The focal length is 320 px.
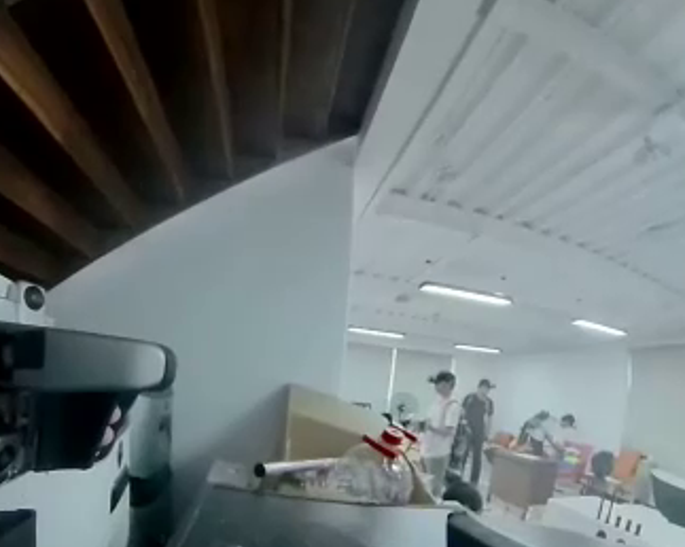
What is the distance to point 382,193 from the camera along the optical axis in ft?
7.474

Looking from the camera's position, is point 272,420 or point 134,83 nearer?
point 134,83

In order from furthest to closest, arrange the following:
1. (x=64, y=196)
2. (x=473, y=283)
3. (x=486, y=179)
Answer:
(x=473, y=283) → (x=486, y=179) → (x=64, y=196)

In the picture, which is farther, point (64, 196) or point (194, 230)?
point (194, 230)

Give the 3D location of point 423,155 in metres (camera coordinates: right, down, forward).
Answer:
(0.540, -0.772, 2.209)

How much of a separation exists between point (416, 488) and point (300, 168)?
161.1 cm

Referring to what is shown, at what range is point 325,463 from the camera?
93.6 cm

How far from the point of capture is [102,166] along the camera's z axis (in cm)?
106.5

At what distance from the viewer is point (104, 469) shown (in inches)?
13.36

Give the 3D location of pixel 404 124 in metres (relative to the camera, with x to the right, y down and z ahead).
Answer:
(0.324, -0.743, 1.656)

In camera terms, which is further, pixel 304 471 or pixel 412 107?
pixel 412 107

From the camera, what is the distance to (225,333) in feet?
4.831

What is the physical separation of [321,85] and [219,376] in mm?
1452

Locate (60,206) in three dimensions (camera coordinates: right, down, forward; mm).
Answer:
(-1149, -363, 1043)

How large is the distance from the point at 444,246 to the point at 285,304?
208.0cm

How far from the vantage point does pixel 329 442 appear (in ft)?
3.942

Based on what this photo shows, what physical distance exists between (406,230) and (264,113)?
5.668 feet

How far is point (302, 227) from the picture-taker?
5.660ft

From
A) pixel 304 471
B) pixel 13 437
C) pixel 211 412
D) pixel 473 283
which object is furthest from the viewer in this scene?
pixel 473 283

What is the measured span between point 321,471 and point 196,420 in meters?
0.781

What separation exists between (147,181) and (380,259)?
8.313 ft

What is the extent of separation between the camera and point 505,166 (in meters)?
2.233

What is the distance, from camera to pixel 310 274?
168.4 cm
